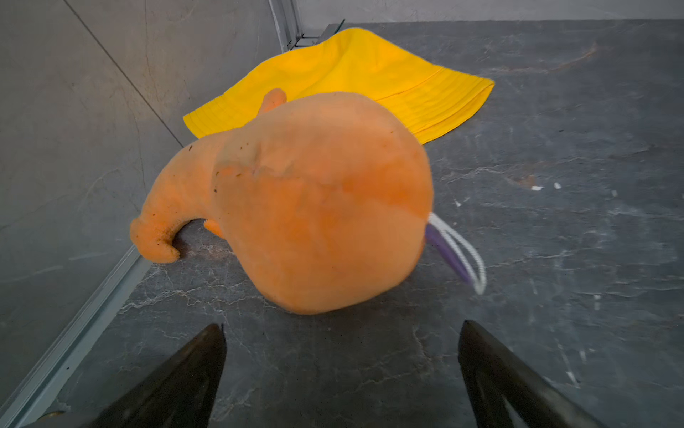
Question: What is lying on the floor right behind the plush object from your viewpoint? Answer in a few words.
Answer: A yellow fabric item

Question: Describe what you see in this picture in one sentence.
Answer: A rounded orange plush toy with a curved, narrow end lies on a dark, marble-patterned surface in front of a yellow fabric item, with two dark gripper fingers at the bottom of the view.

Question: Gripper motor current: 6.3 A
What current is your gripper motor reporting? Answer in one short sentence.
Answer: The gripper motor current is 6.3 A.

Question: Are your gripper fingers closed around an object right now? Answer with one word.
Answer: No

Question: Which of these is closer to the viewer: pixel (x=203, y=52) or the orange toy at (x=315, y=208)?
Answer: The nearer one is the orange toy at (x=315, y=208).

